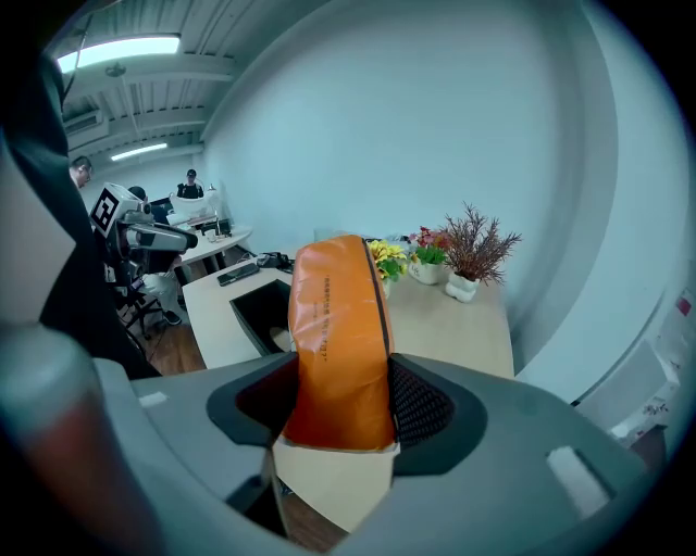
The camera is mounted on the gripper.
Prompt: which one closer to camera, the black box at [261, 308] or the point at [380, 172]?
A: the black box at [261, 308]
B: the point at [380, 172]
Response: A

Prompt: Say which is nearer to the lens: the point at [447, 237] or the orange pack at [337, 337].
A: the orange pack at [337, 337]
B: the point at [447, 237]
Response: A

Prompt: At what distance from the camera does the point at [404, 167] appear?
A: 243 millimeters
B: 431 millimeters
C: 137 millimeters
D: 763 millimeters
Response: D

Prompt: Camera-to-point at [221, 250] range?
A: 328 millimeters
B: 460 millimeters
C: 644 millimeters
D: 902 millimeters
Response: D

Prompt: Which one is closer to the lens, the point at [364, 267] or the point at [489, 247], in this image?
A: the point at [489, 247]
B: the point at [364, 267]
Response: B

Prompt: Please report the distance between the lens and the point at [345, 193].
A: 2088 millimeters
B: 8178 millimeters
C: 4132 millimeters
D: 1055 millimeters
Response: D

